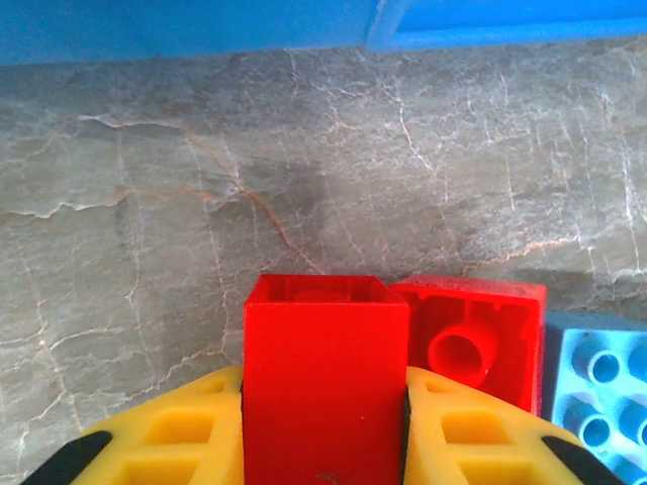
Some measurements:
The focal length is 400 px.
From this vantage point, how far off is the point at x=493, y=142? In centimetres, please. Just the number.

11

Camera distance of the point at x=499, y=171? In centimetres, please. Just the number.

11

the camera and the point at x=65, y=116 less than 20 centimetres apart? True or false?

True

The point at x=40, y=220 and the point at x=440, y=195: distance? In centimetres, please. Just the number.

10

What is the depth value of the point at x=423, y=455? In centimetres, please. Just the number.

6

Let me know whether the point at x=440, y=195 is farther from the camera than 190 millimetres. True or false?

False

